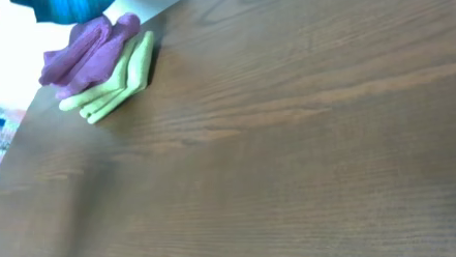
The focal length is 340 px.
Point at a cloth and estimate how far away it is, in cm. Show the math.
Pixel: (96, 69)
Edges: (71, 95), (139, 20)
Size in pixels = √((139 − 71)² + (95 − 20)²) = 101 px
True size ≈ 17.9 cm
Distance from the camera = focal length × true size ÷ size in pixels = 340 × 17.9 ÷ 101 = 60.3 cm
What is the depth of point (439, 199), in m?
0.227
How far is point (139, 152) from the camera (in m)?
0.486
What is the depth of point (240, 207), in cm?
32.8
